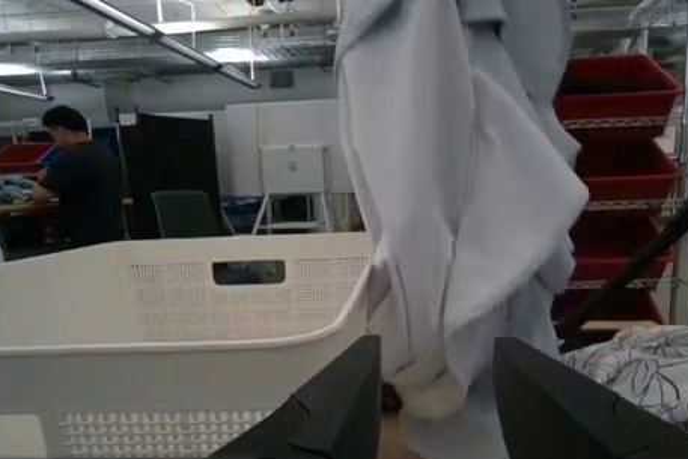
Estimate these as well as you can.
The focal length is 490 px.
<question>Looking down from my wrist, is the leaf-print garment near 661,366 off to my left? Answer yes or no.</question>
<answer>no</answer>
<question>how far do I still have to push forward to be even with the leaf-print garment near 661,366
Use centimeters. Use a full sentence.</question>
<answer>Measured along the approach axis, the fingertips are short of the leaf-print garment near 661,366 by 21.5 cm.</answer>
